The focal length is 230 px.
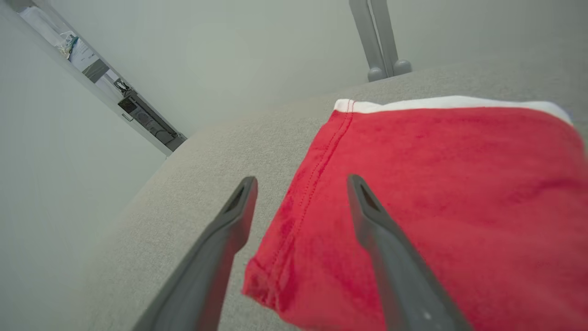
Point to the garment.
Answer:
(450,193)

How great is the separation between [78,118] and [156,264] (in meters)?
0.752

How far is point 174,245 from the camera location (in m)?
0.276

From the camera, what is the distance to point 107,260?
348 millimetres

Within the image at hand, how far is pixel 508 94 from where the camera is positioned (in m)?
0.192

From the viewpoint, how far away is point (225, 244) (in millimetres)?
76

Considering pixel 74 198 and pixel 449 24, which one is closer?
pixel 449 24

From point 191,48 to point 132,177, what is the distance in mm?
511

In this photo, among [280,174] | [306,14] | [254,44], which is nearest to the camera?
[280,174]

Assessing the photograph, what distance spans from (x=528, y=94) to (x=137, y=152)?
3.398ft

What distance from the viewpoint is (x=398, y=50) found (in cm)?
55.0

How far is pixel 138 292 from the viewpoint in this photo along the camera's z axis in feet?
0.849

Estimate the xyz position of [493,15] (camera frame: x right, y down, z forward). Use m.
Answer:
(0.399, -0.300, 0.431)

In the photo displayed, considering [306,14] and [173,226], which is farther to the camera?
[306,14]

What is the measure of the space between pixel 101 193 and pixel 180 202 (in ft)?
2.107

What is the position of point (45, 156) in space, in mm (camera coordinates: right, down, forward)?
(-748, -27, 651)

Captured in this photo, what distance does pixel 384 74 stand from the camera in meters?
0.604

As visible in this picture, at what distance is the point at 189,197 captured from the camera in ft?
1.097
